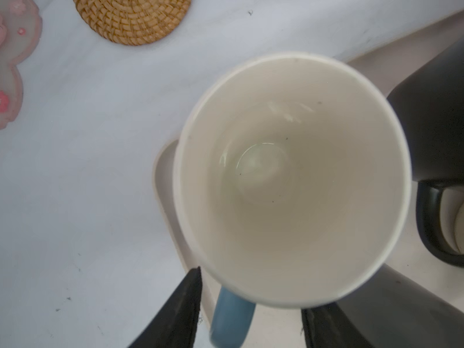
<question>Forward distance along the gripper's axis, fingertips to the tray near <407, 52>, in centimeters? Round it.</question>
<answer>About 14 cm.</answer>
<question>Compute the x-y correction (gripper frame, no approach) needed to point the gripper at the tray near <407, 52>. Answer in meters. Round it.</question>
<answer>Right by 0.14 m and up by 0.10 m.</answer>
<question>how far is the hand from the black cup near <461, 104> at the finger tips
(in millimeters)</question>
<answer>About 122 mm.</answer>
